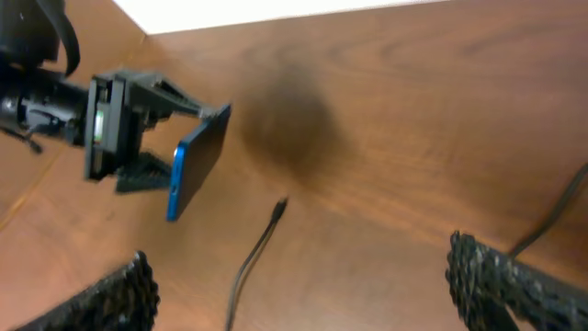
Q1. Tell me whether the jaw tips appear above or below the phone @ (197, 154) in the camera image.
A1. below

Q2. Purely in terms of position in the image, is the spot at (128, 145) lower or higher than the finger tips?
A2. higher

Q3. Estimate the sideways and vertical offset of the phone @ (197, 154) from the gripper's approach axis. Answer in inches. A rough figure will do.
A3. left by 3in / down by 1in

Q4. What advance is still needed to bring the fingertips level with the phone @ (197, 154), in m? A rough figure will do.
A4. 0.17m

